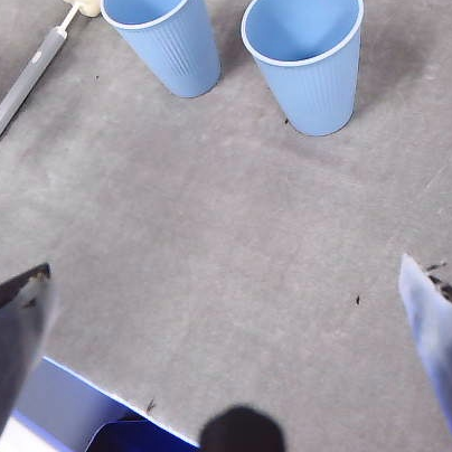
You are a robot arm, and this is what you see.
remaining stroke from the fingertips to the cup located at 303,24 ... 290 millimeters
lateral and vertical end effector move to the cup located at 303,24 ... right by 55 millimeters, up by 45 millimeters
